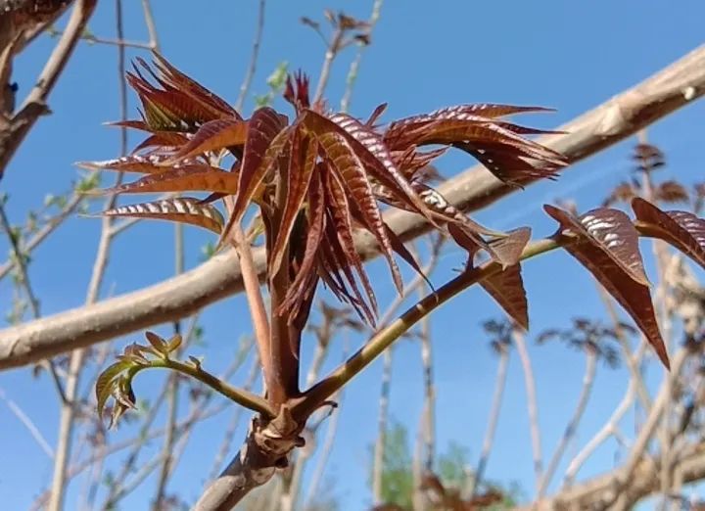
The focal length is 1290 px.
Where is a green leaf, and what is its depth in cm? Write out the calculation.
Pixel: (109, 383)
Opposite edges: (98, 415), (121, 360)
Span in the image = √((121 − 98)² + (415 − 360)²) = 60 px
Physical span ≈ 2.0 cm
Distance from the camera = focal length × physical span ÷ span in the image = 1290 × 2.0 ÷ 60 = 43.0 cm
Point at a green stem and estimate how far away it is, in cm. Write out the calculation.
Pixel: (407, 324)
Opposite edges: (294, 410), (560, 236)
Span in the image = √((560 − 294)² + (410 − 236)²) = 318 px
Physical span ≈ 10.5 cm
Distance from the camera = focal length × physical span ÷ span in the image = 1290 × 10.5 ÷ 318 = 42.6 cm
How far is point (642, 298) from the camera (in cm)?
43.8
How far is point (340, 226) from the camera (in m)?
0.412
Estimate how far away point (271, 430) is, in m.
0.416
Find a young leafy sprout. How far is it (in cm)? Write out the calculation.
Pixel: (317, 175)
Opposite edges: (82, 163), (552, 175)
Span in the image = √((552 − 82)² + (175 − 163)²) = 470 px
Physical span ≈ 15.4 cm
Distance from the camera = focal length × physical span ÷ span in the image = 1290 × 15.4 ÷ 470 = 42.3 cm
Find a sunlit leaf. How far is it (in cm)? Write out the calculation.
Pixel: (614, 264)
Opposite edges: (549, 206), (669, 364)
Span in the image = √((669 − 549)² + (364 − 206)²) = 198 px
Physical span ≈ 6.8 cm
Distance from the camera = focal length × physical span ÷ span in the image = 1290 × 6.8 ÷ 198 = 44.3 cm
